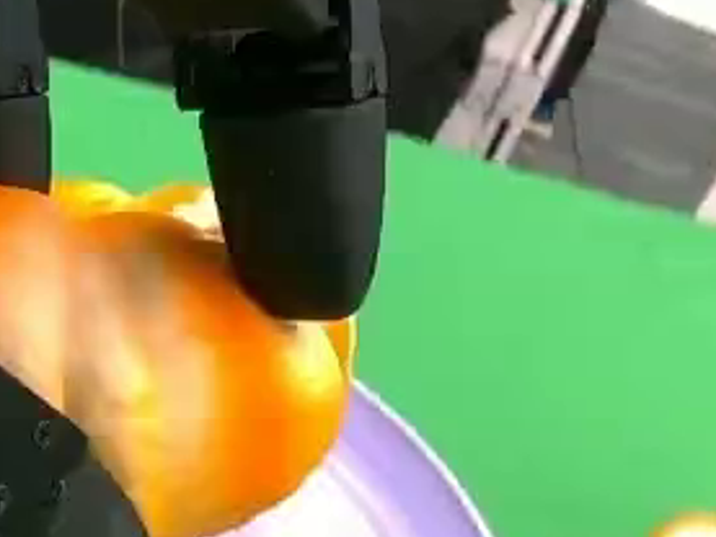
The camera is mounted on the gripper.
So how far away from us is the spot at column 425, row 295 in this picture, in inches?
The spot at column 425, row 295 is at a depth of 17 inches.

Camera distance of the spot at column 337, row 19, in inches?
The depth of the spot at column 337, row 19 is 5 inches.

Depth reading at the spot at column 572, row 212, in inches?
From the lens, the spot at column 572, row 212 is about 22 inches away.

